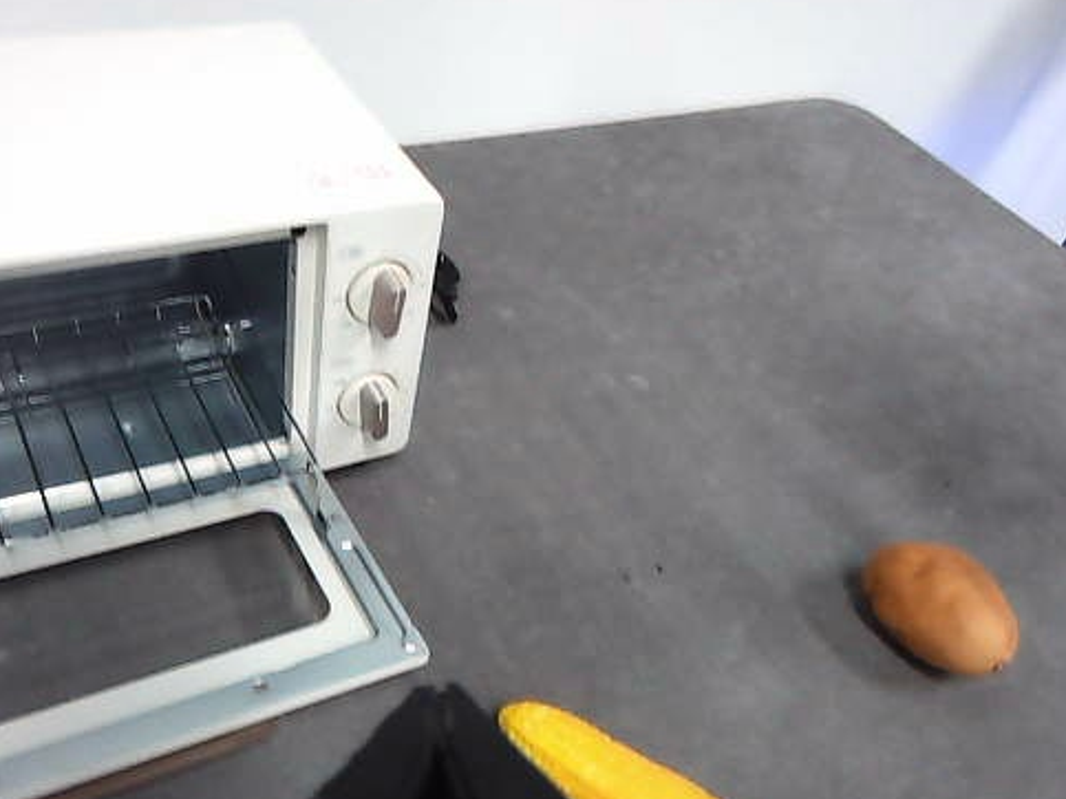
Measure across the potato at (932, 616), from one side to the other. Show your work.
Real span ~ 6.9 cm
Edge pixels: (903, 653), (977, 560)
Span in the image = sqrt((977 - 903)**2 + (653 - 560)**2) = 119 px
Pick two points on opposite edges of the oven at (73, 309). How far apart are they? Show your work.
Real span ~ 38.3 cm
Edge pixels: (56, 40), (104, 780)
Span in the image = sqrt((104 - 56)**2 + (780 - 40)**2) = 742 px
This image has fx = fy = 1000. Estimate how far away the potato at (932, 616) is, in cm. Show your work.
Distance from the camera = focal length * real span / span in the image = 1000 * 6.9 / 119 = 58.0 cm
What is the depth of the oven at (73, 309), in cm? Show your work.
Distance from the camera = focal length * real span / span in the image = 1000 * 38.3 / 742 = 51.6 cm
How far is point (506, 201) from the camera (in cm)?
89.6
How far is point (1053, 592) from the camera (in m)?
0.656
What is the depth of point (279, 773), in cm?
50.0
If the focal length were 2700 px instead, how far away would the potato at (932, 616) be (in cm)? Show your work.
Distance from the camera = focal length * real span / span in the image = 2700 * 6.9 / 119 = 156.6 cm
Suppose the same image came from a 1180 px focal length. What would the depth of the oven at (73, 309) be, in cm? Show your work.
Distance from the camera = focal length * real span / span in the image = 1180 * 38.3 / 742 = 60.9 cm
